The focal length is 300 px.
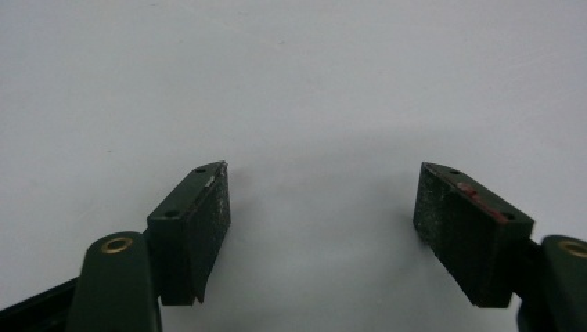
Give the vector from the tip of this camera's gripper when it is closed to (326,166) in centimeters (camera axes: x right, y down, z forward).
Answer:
(0.4, -0.7, 1.2)

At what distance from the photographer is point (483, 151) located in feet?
0.41

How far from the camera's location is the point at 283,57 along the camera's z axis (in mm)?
155

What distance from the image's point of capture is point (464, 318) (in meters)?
0.10

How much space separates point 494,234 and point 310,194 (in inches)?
2.65

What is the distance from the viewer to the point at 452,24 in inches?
6.51

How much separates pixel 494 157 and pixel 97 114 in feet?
0.59

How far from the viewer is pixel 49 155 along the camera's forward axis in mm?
131

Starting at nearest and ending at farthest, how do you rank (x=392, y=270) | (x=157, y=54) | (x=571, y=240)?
(x=571, y=240) < (x=392, y=270) < (x=157, y=54)

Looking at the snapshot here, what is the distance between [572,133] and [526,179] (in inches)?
1.37

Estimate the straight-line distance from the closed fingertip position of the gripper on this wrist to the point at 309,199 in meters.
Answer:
0.009

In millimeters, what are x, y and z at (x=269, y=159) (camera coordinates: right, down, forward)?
(-10, -3, 128)

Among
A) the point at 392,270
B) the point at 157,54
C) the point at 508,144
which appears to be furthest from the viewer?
the point at 157,54

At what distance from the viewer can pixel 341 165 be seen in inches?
4.94

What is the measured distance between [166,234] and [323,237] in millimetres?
62

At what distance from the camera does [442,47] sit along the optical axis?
156 mm

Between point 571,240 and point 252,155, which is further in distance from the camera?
point 252,155

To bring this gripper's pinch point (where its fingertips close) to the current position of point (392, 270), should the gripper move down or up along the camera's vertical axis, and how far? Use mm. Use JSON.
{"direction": "down", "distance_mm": 30}

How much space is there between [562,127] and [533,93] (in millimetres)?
21

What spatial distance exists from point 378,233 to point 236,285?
55 mm

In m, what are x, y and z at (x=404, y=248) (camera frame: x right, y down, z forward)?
(0.041, 0.030, 0.110)

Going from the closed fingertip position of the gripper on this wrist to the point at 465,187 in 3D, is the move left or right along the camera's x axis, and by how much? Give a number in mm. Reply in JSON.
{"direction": "right", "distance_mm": 34}

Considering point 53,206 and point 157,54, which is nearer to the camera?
point 53,206

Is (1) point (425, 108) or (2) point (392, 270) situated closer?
(2) point (392, 270)

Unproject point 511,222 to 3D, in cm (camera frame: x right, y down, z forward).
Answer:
(4.5, 1.2, 6.2)

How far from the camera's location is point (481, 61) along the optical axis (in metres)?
0.15

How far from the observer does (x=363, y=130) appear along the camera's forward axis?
13.3cm
